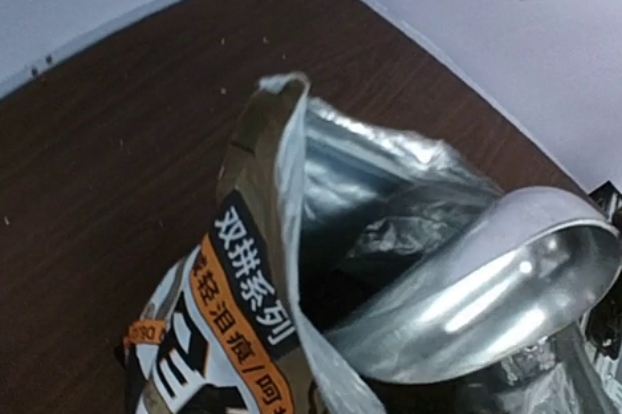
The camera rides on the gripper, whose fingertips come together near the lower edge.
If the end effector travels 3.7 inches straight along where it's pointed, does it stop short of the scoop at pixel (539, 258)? no
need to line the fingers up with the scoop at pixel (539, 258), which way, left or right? right
